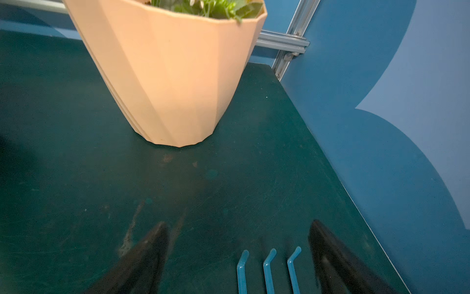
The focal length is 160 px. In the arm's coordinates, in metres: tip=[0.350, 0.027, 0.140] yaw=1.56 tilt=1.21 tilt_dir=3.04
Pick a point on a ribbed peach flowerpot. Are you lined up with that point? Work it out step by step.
Ribbed peach flowerpot: at (173, 76)
Going straight down, the gripper lands at: (207, 267)
Gap right in the picture ≈ -0.061 m
Gap up in the picture ≈ 0.109 m
Picture right, in the arm's axes = (cos(yaw), sin(yaw)) = (cos(1.56), sin(1.56)) = (0.011, 1.000)
Picture up, in the arm's axes = (-sin(yaw), cos(yaw)) = (-1.000, 0.011)
Move = gap right × picture right + gap up × picture up = -0.061 × (0.011, 1.000) + 0.109 × (-1.000, 0.011) = (-0.110, -0.060) m
New position = tip + move = (0.350, 0.027) + (-0.110, -0.060) = (0.240, -0.033) m
Distance to move = √((-0.110)² + (-0.060)²) = 0.125 m
Lined up (within 0.02 m)? 0.125 ≥ 0.02, so no
